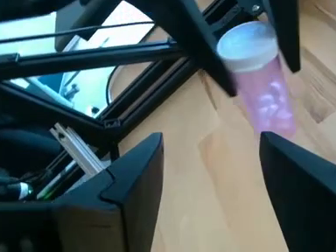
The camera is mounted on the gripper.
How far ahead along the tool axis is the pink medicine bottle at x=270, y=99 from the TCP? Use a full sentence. The approach depth from the fingertips to the pink medicine bottle at x=270, y=99 is about 1.2 inches.
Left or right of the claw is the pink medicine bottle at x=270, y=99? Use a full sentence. Relative to the gripper, the pink medicine bottle at x=270, y=99 is on the right.
